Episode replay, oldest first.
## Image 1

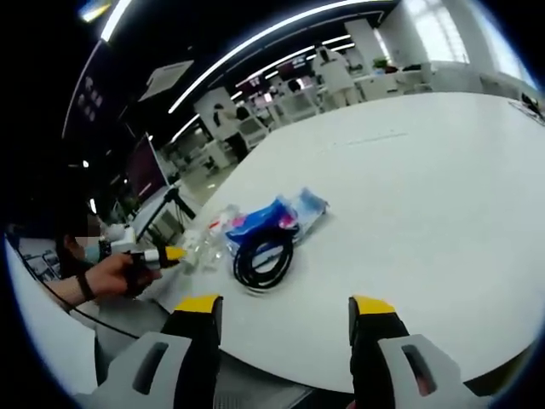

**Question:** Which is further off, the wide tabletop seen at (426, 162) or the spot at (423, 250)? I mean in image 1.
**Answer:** Of the pair the wide tabletop seen at (426, 162) and the spot at (423, 250), the one farther out is the wide tabletop seen at (426, 162).

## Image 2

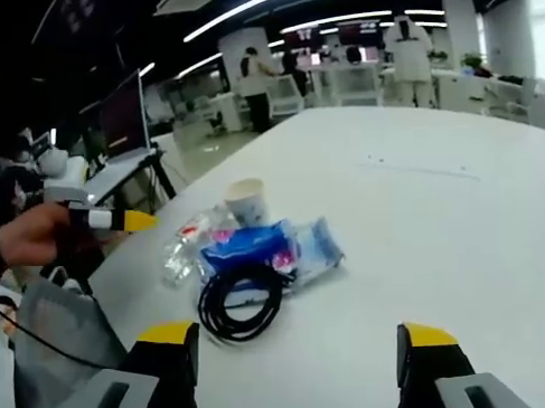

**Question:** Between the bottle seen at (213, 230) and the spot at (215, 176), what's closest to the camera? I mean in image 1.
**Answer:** When the bottle seen at (213, 230) and the spot at (215, 176) are compared by distance to the camera, the closer is the bottle seen at (213, 230).

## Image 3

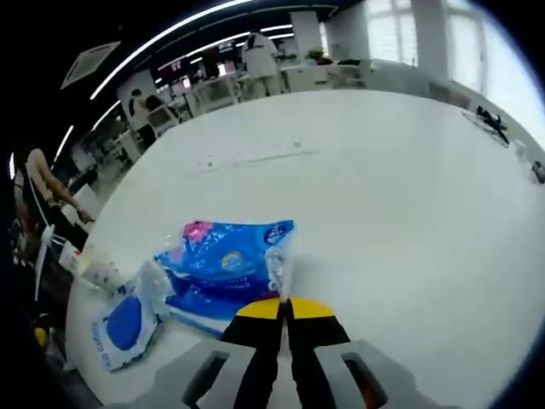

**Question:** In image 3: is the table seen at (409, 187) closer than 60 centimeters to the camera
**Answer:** yes

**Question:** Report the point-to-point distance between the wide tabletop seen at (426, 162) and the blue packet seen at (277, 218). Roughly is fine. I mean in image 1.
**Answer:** Taking depth into account, the wide tabletop seen at (426, 162) and the blue packet seen at (277, 218) are 35 centimeters apart.

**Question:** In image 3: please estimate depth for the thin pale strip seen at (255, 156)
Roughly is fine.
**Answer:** Along the camera's viewing axis, the thin pale strip seen at (255, 156) is 37 centimeters out.

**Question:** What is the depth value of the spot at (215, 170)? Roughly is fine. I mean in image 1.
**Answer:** Seen from the camera, the spot at (215, 170) lies at a depth of 424 centimeters.

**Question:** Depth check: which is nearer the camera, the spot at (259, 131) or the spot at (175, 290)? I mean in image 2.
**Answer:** Of the spot at (259, 131) and the spot at (175, 290), the camera is closer to the spot at (175, 290).

